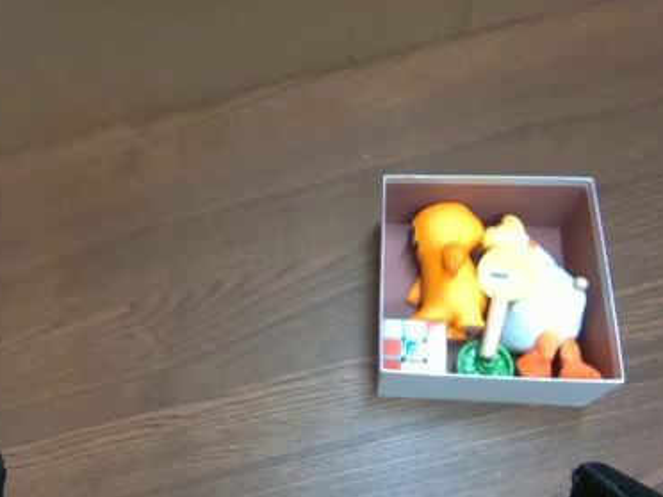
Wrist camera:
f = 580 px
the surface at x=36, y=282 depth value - 62 centimetres
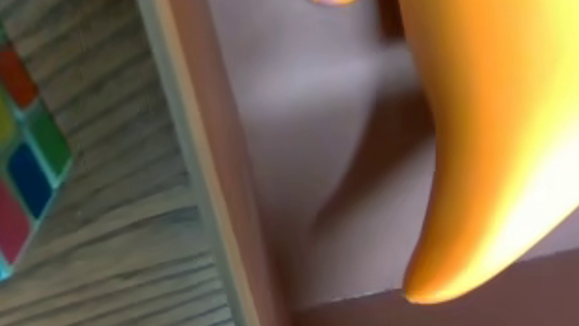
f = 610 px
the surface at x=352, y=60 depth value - 15 centimetres
